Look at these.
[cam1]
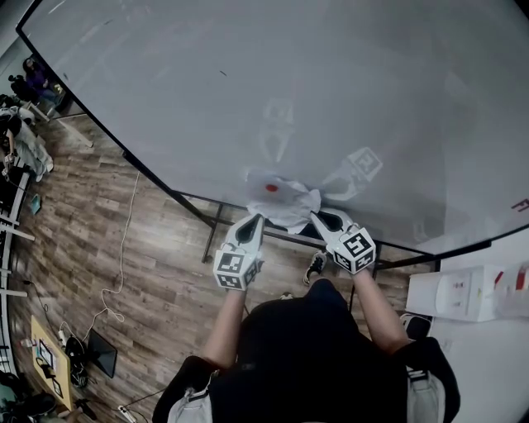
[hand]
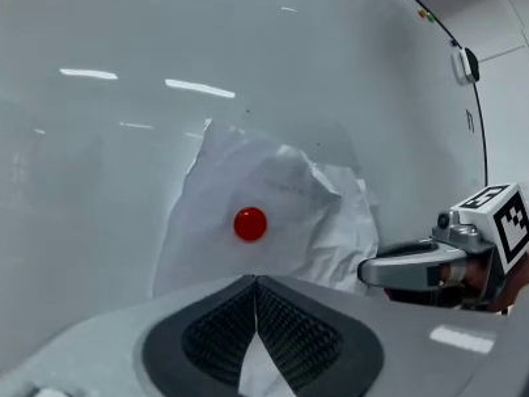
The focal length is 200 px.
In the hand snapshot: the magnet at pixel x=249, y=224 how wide 1.2 in
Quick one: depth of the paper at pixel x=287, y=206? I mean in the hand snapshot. 7.4 in
